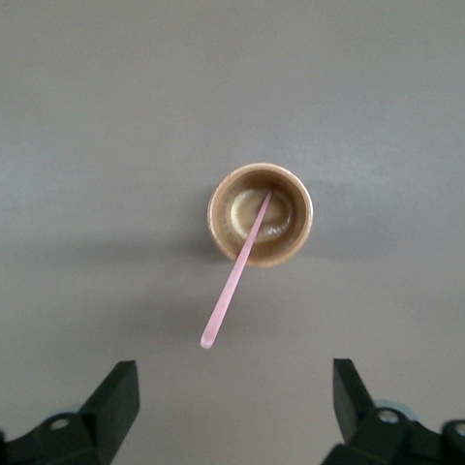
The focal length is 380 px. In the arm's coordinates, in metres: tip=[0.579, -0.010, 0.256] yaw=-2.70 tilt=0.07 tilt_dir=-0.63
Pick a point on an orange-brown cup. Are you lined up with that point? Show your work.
Orange-brown cup: at (236, 212)
Where the gripper would land: (255, 274)
Error right in the image ~ -0.019 m
Error up in the image ~ 0.069 m
Image right, in the arm's axes = (cos(yaw), sin(yaw)) = (cos(-2.70), sin(-2.70)) = (-0.904, -0.427)
Image up, in the arm's axes = (-sin(yaw), cos(yaw)) = (0.427, -0.904)
Move = error right * image right + error up * image up = -0.019 * (-0.904, -0.427) + 0.069 * (0.427, -0.904) = (0.047, -0.054) m
Goal = tip + move = (0.579, -0.010) + (0.047, -0.054) = (0.626, -0.064) m
Distance to move = sqrt(0.047**2 + (-0.054)**2) = 0.072 m
Lined up (within 0.02 m)? 0.072 >= 0.02, so no
